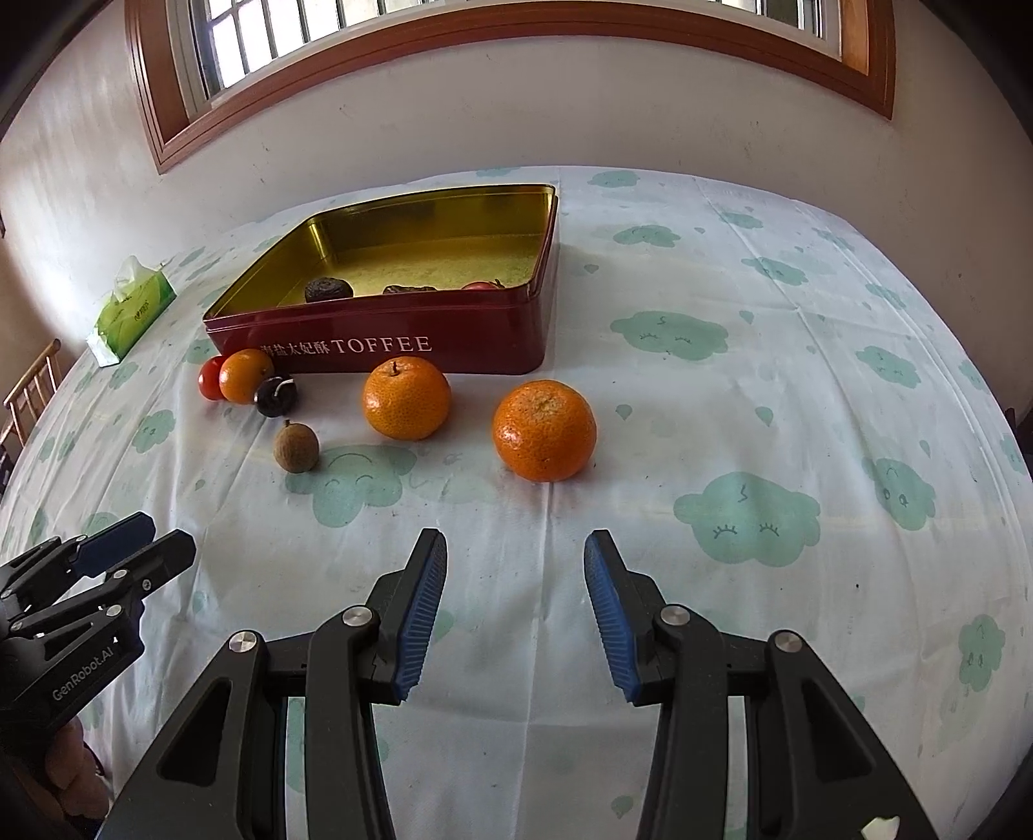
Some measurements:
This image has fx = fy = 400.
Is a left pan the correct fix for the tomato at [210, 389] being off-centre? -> yes
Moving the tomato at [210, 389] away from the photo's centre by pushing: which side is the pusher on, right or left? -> right
